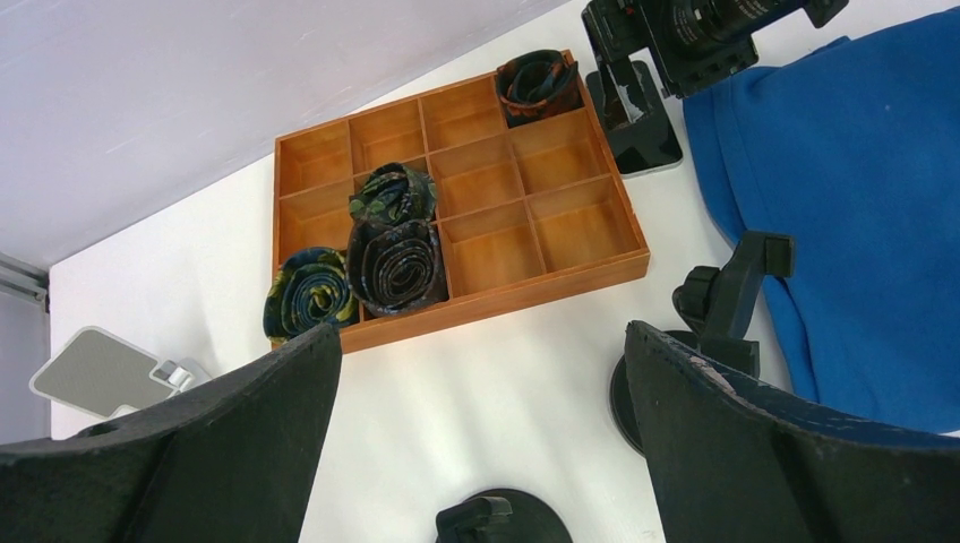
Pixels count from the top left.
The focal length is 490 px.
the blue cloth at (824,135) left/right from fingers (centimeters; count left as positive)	-30.1
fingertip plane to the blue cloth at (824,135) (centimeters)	28.3
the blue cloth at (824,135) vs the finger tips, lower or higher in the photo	higher
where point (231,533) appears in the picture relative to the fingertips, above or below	below
